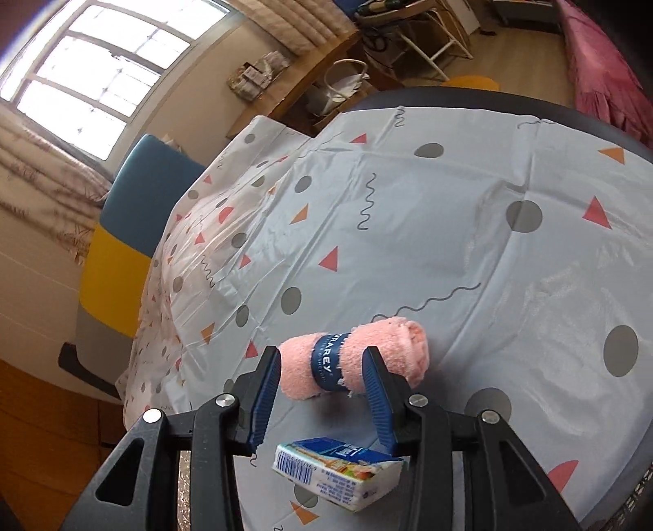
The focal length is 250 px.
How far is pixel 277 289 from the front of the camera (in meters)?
0.295

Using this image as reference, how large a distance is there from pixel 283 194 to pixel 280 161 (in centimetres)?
15.8

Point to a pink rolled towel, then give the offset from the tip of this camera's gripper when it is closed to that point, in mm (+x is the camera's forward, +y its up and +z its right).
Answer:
(396, 351), offset (7, -2, 43)

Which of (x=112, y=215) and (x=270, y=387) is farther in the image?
(x=112, y=215)

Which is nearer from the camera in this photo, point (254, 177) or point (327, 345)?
point (327, 345)

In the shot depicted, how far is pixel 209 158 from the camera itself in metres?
0.978

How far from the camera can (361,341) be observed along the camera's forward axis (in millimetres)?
155

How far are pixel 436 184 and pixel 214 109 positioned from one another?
116.0 cm

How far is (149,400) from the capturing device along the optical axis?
1.693 ft

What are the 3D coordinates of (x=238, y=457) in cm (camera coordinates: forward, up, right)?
(24.4, -21.2, -10.2)

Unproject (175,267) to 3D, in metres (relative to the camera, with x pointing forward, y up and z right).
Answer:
(0.419, 0.033, -0.277)

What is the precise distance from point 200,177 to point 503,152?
2.209 ft

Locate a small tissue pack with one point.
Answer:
(338, 478)

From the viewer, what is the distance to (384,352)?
0.140m

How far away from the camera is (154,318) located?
0.745 m

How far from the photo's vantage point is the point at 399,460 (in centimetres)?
13.3

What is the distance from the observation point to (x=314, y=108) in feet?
2.302

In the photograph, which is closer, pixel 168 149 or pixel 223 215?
pixel 223 215

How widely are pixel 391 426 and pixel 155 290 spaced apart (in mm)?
860
